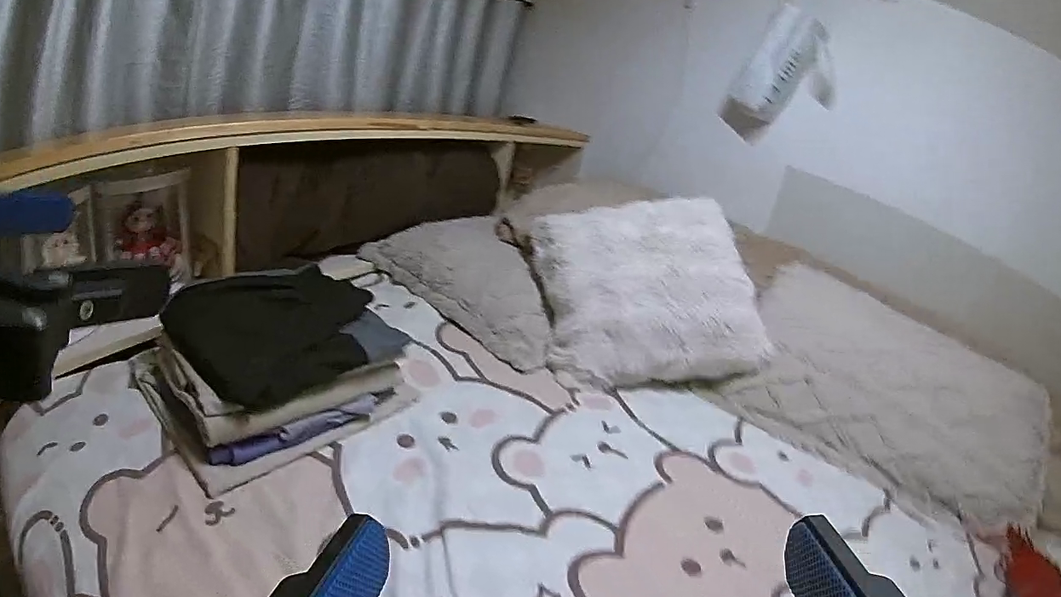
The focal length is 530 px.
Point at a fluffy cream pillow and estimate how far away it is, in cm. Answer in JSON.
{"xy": [649, 291], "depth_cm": 84.4}
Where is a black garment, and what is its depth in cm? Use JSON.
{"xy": [260, 337], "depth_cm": 50.6}
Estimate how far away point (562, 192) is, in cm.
106.6
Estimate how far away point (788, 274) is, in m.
1.017
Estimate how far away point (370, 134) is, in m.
0.780
